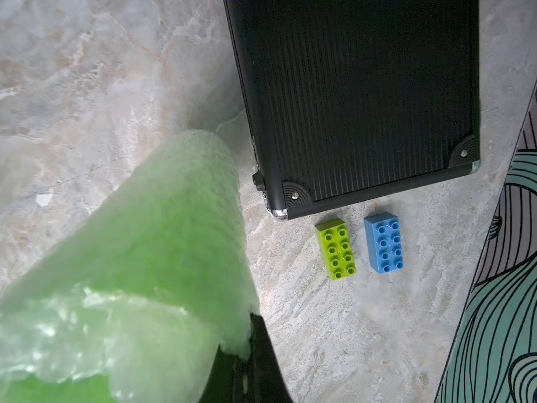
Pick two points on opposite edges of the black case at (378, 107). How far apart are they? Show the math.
Actual span: about 21.2 cm
Endpoints: (245, 109), (479, 106)
Apparent span = sqrt((479 - 245)^2 + (109 - 106)^2) = 234 px
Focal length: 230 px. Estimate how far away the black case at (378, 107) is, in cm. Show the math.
Distance from the camera = focal length * actual span / apparent span = 230 * 21.2 / 234 = 20.8 cm
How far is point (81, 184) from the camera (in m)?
0.262
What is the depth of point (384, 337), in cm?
33.1
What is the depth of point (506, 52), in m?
0.260
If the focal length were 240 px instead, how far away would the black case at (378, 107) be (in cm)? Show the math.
Distance from the camera = focal length * actual span / apparent span = 240 * 21.2 / 234 = 21.7 cm
